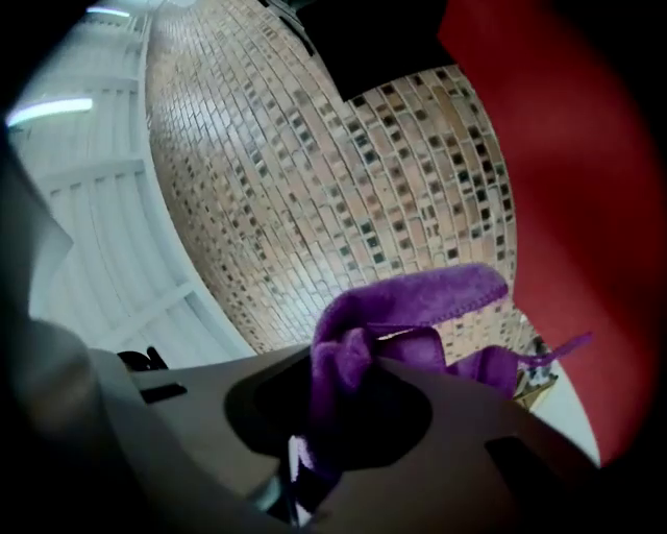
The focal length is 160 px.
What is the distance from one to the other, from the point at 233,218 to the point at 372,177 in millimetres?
720

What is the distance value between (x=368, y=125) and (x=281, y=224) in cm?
54.5

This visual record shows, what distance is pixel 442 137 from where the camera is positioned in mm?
403

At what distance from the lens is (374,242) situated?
0.628m

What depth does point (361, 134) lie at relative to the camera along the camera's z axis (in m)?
0.475

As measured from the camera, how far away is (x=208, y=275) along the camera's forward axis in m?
1.006

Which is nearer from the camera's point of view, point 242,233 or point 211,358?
point 242,233

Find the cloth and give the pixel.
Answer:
(416, 314)

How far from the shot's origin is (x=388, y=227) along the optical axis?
0.592 m

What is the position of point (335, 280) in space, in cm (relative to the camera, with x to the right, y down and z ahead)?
(1.2, 7.7, 74.6)

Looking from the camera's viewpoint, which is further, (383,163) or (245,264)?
(245,264)

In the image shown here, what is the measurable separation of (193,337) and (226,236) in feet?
3.983

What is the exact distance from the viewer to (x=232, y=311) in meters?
1.095

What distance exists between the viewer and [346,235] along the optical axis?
2.119 feet

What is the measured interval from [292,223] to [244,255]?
14.89 inches

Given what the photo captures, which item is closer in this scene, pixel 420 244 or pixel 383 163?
pixel 383 163

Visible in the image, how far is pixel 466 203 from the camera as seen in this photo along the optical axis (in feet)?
1.548

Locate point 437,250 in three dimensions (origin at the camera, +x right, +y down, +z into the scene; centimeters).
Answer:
(42.9, -5.4, 57.2)
